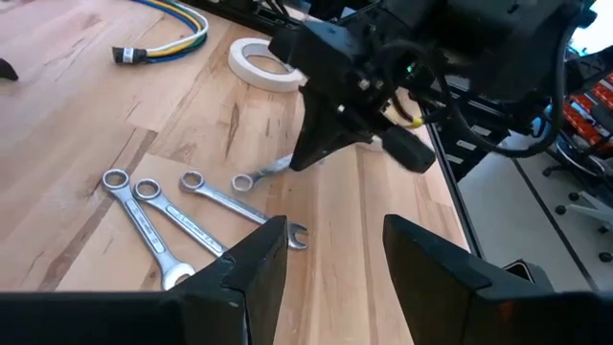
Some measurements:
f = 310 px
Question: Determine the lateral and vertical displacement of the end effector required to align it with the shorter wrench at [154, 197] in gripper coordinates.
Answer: 13.9 cm to the left / 4.9 cm down

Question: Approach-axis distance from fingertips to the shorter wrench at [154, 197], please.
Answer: Roughly 13.7 cm

